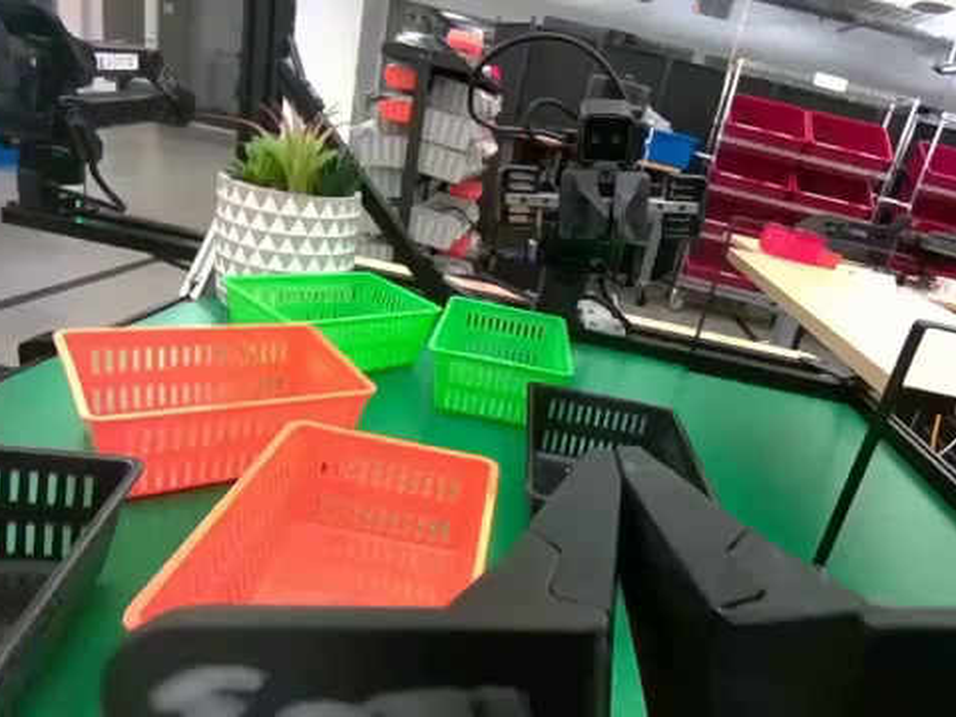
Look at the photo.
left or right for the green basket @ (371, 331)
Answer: left
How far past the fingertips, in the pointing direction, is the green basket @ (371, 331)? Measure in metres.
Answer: approx. 0.402m
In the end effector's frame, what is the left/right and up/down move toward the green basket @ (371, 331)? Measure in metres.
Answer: left: 0.156m and down: 0.102m
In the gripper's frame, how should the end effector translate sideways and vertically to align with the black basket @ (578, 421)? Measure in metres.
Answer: right: 0.009m and down: 0.148m
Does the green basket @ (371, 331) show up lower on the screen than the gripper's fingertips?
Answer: no
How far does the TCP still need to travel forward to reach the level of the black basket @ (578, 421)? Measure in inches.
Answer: approx. 13.0in
